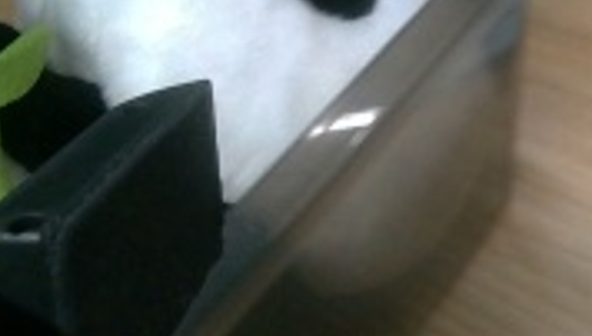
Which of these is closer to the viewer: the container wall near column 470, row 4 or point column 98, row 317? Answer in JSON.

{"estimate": "point column 98, row 317"}

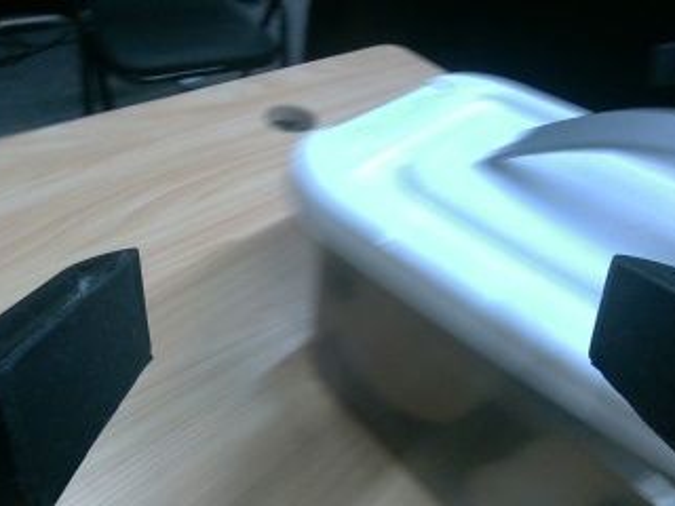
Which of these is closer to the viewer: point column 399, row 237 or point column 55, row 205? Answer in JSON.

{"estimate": "point column 399, row 237"}

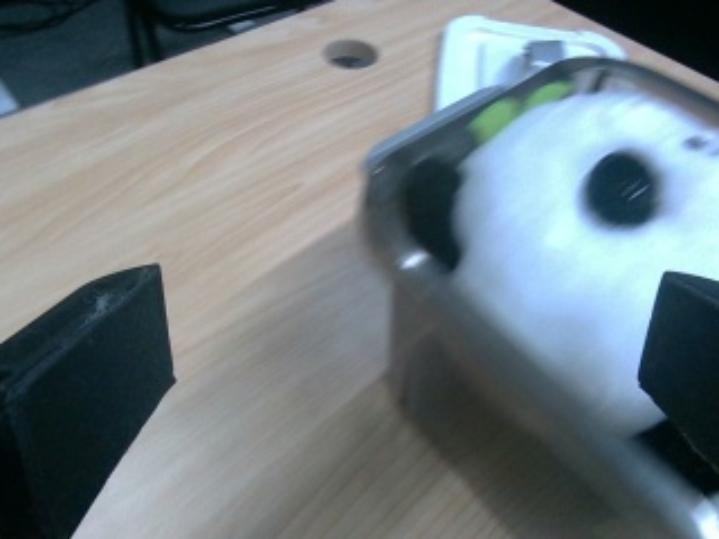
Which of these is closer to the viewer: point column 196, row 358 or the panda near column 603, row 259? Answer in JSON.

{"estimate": "panda near column 603, row 259"}

